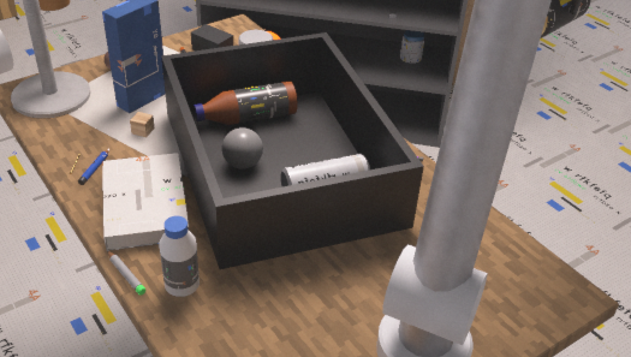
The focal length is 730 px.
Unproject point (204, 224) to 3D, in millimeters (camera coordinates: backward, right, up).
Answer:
(-1092, -166, -68)

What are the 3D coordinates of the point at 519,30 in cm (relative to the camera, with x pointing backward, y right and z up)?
(-67.4, 18.6, 13.4)

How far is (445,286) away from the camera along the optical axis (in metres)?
0.819

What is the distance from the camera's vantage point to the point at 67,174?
1.174m

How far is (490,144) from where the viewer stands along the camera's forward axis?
0.732 metres

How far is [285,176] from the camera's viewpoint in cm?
111.8

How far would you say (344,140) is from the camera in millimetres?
1273

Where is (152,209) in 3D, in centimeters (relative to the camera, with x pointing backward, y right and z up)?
(-107.9, -24.2, -4.6)

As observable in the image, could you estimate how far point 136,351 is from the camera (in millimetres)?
1831

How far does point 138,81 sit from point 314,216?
46.9 cm

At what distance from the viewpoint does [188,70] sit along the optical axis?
1.260 m

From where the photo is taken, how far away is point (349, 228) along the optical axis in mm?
1068

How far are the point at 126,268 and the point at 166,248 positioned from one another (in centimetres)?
10.4

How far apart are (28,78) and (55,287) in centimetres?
80.3

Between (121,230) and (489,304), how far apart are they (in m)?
0.524

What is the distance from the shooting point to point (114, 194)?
110.2cm
